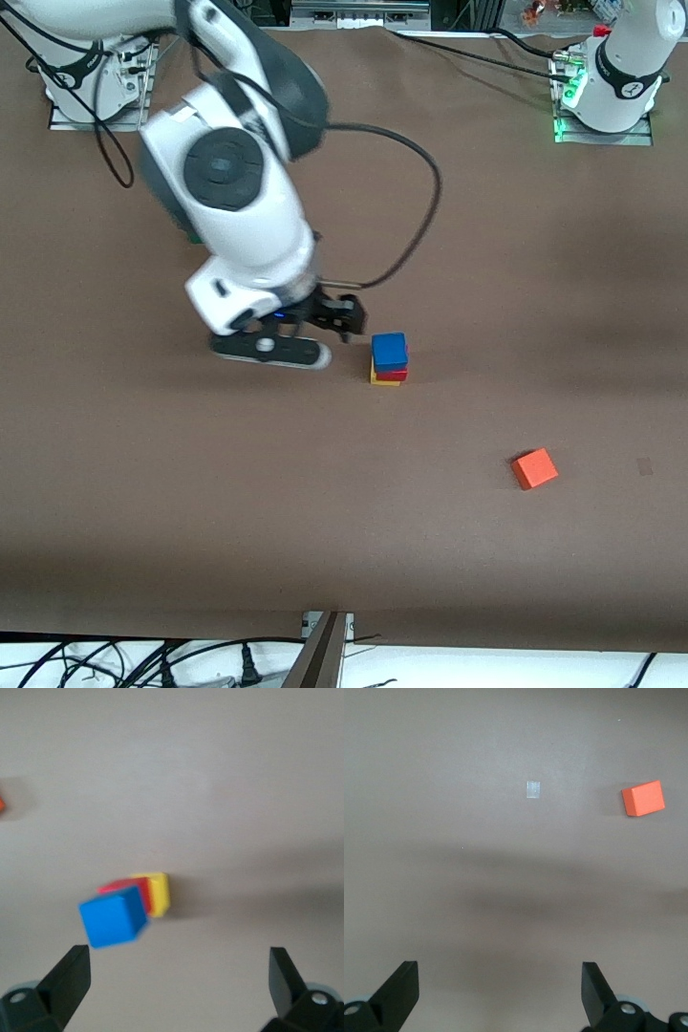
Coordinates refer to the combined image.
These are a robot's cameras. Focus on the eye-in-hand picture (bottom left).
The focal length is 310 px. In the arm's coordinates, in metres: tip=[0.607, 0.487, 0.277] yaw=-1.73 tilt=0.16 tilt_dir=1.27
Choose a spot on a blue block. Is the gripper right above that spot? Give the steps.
Blue block: at (114, 917)
Spot straight below the gripper: (223, 867)
Gap right in the image ≈ -0.099 m
Gap up in the image ≈ -0.027 m
Image right, in the arm's axes = (cos(yaw), sin(yaw)) = (cos(-1.73), sin(-1.73)) = (-0.159, -0.987)
Image up, in the arm's axes = (-sin(yaw), cos(yaw)) = (0.987, -0.159)
Move = gap right × image right + gap up × image up = -0.099 × (-0.159, -0.987) + (-0.027) × (0.987, -0.159) = (-0.011, 0.102) m
New position = tip + move = (0.607, 0.487) + (-0.011, 0.102) = (0.596, 0.589) m
Distance to move = √((-0.011)² + 0.102²) = 0.103 m
Lined up (within 0.02 m)? 0.103 ≥ 0.02, so no
